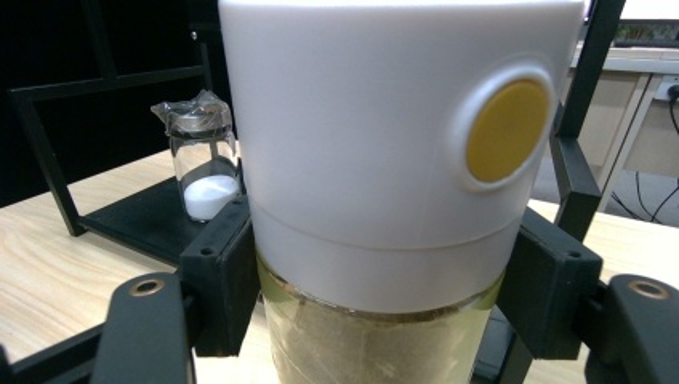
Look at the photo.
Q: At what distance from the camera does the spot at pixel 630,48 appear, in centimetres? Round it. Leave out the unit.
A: 126
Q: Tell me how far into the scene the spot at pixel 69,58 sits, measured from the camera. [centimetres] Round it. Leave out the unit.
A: 77
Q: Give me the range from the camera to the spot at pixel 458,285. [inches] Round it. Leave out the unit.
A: 2
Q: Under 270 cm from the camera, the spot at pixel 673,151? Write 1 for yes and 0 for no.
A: 1
